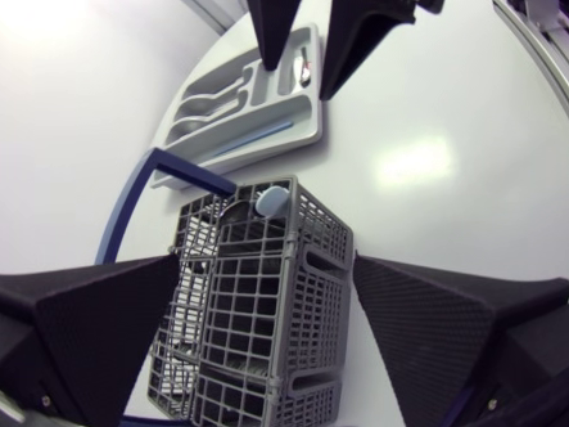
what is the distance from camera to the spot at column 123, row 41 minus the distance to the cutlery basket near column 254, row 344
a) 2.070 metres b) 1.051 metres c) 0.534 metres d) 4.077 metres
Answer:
c) 0.534 metres
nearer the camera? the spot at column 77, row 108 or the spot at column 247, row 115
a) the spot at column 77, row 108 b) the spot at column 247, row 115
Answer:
b) the spot at column 247, row 115
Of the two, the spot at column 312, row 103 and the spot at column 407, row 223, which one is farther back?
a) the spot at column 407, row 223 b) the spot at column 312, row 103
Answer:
b) the spot at column 312, row 103
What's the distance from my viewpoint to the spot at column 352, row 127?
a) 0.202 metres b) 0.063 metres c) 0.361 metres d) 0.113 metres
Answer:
c) 0.361 metres
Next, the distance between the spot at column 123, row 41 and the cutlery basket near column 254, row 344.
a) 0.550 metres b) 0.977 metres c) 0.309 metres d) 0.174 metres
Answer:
b) 0.977 metres
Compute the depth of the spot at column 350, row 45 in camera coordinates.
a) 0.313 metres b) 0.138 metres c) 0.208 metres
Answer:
b) 0.138 metres
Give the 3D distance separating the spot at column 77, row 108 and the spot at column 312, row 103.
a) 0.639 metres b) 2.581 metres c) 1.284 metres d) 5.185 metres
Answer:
a) 0.639 metres
